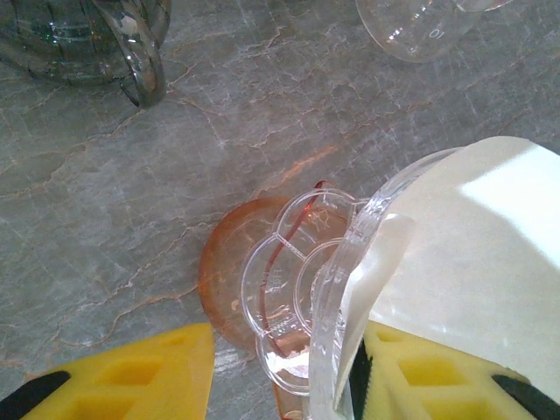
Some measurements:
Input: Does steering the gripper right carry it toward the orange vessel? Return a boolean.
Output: false
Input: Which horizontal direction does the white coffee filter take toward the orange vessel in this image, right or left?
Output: left
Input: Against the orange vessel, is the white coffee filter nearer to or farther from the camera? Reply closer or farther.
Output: closer
